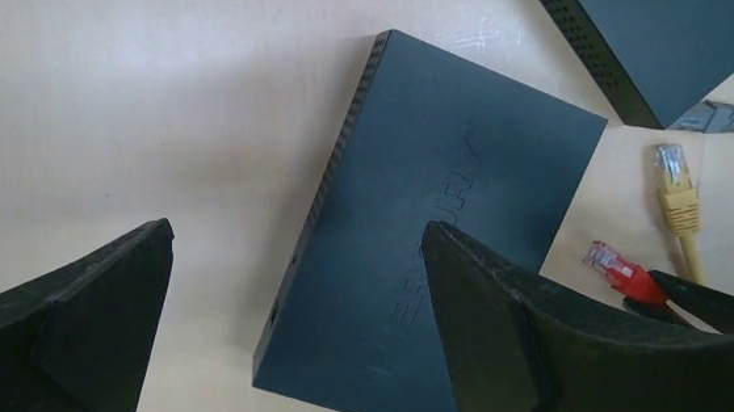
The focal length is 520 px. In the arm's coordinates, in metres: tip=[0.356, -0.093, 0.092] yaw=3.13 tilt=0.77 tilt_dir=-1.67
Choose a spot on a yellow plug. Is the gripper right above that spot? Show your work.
Yellow plug: at (676, 192)
Where the gripper would land: (289, 188)
Offset right in the image ≈ 0.185 m
Offset up in the image ≈ -0.006 m
Image right, in the arm's axes = (cos(yaw), sin(yaw)) = (cos(3.13), sin(3.13)) = (-1.000, 0.012)
Image up, in the arm's axes = (-sin(yaw), cos(yaw)) = (-0.012, -1.000)
Move = offset right × image right + offset up × image up = 0.185 × (-1.000, 0.012) + (-0.006) × (-0.012, -1.000) = (-0.185, 0.008) m
Target = tip + move = (0.356, -0.093) + (-0.185, 0.008) = (0.171, -0.085) m
Distance to move = √((-0.185)² + 0.008²) = 0.185 m
Lined up (within 0.02 m)? 0.185 ≥ 0.02, so no
